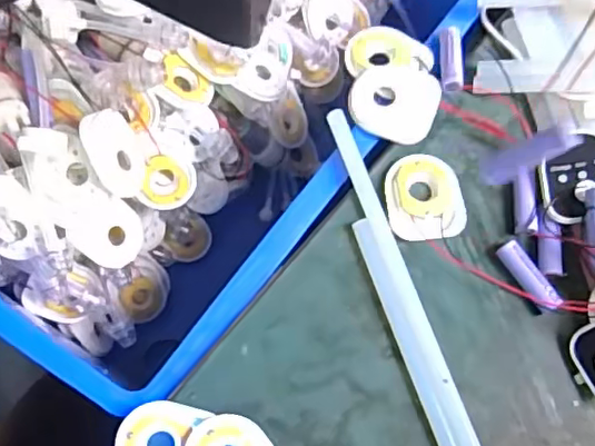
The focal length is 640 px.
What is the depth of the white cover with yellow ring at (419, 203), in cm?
41.0
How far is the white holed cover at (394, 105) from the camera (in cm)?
42.8
